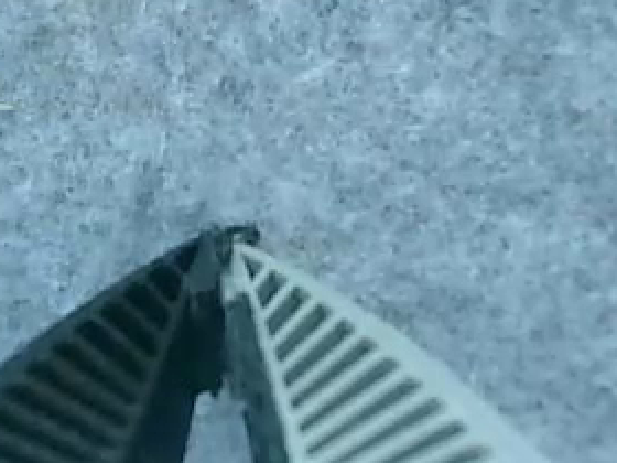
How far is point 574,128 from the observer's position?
0.425 feet

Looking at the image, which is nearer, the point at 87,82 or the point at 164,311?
the point at 164,311

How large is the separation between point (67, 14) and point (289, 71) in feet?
0.114

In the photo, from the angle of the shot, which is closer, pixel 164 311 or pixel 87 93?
pixel 164 311

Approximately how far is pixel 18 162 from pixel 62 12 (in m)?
0.023

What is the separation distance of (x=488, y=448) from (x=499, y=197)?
48mm

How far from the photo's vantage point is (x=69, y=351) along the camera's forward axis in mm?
105

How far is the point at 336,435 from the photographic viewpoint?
0.307ft

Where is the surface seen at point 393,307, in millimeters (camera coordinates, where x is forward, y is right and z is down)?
(135, 11, 10)

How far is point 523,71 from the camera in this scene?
0.428ft

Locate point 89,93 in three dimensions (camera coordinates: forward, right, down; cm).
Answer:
(14.1, -3.2, -2.0)

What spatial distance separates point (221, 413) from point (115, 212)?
3.1 cm

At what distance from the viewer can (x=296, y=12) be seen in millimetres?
135

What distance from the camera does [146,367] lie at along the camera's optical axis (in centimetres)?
10.5

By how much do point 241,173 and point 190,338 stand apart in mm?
28

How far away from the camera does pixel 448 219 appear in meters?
0.133

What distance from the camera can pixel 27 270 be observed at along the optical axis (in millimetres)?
144

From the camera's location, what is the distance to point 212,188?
5.45 inches

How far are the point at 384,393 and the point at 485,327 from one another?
0.038 meters

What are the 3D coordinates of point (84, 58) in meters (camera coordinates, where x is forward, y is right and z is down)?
(0.141, -0.032, -0.025)
